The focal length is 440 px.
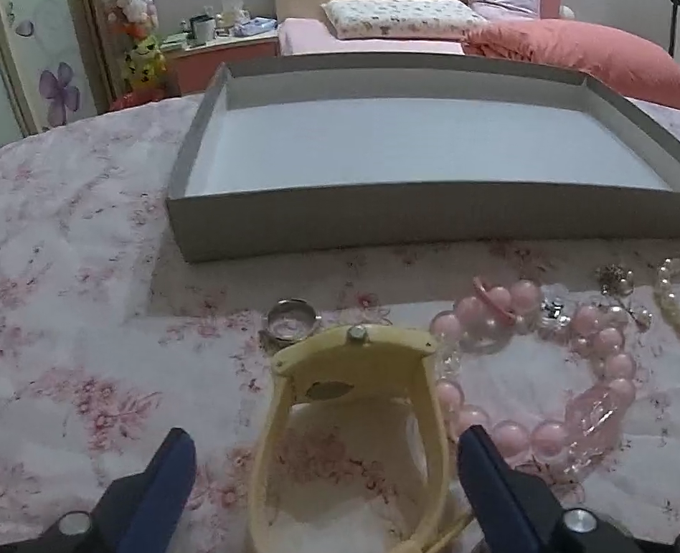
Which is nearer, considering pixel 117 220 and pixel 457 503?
pixel 457 503

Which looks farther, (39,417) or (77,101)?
(77,101)

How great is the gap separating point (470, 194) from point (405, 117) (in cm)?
14.5

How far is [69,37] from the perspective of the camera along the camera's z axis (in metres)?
1.420

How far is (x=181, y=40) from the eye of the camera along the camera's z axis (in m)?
1.595

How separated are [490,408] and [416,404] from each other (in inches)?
1.29

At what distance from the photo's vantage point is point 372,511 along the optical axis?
113 mm

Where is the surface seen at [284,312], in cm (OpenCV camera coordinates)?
(-2.1, 1.4, 16.9)

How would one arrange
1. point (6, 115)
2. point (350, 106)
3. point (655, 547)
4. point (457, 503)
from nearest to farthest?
1. point (655, 547)
2. point (457, 503)
3. point (350, 106)
4. point (6, 115)

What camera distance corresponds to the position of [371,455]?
126 mm

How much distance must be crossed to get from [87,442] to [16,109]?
1.516m

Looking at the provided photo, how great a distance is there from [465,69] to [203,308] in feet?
0.955

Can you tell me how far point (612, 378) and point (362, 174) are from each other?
16.4 centimetres

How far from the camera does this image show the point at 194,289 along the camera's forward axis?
179 millimetres

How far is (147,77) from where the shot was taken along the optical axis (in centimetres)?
171.2

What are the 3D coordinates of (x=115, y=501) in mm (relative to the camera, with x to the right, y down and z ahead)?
(-46, 45, 73)

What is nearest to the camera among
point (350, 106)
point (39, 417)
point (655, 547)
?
point (655, 547)

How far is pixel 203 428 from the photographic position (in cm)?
13.2

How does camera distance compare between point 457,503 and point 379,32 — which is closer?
point 457,503

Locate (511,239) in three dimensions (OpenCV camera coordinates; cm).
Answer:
(8.2, -1.9, 20.0)

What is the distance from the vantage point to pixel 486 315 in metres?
0.161

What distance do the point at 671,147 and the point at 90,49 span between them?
7.167 feet

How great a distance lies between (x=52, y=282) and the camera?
0.186 m
